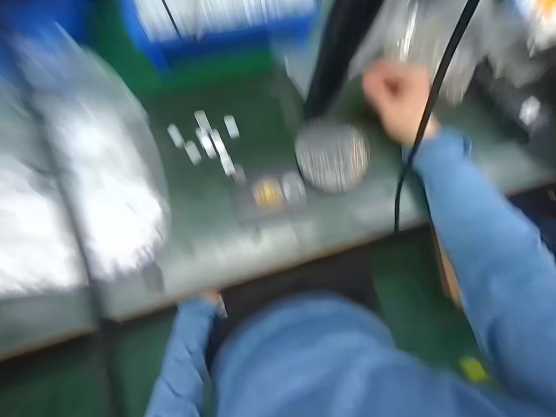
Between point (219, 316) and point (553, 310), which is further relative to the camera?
point (219, 316)

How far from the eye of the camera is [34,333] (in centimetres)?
53.9

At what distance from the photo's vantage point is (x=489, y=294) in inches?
11.76

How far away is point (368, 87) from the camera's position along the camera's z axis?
0.364 m

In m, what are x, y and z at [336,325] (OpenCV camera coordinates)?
(0.090, 0.182, 0.370)

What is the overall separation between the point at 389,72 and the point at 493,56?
26.4 cm

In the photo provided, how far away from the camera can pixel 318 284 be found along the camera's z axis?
1.779 feet

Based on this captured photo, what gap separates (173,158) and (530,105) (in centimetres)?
59.4

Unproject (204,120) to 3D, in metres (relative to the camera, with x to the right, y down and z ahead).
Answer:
(-0.119, -0.141, 0.385)

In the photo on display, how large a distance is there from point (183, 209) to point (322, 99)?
0.829ft

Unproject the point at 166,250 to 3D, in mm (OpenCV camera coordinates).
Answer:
(-162, 61, 346)

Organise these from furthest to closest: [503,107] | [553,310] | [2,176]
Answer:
[503,107]
[2,176]
[553,310]

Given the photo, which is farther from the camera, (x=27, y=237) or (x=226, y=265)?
(x=27, y=237)

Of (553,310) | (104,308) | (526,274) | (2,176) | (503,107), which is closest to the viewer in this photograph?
(553,310)

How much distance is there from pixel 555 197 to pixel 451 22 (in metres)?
0.917

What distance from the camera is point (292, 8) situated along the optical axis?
0.391 meters

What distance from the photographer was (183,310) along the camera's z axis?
0.414 meters

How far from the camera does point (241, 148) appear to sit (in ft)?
1.316

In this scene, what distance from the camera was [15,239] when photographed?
36.8 centimetres

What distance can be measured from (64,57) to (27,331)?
0.573 m

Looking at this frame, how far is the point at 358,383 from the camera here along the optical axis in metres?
0.260

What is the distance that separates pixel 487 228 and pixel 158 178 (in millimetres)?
466

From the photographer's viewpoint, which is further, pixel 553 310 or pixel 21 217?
pixel 21 217
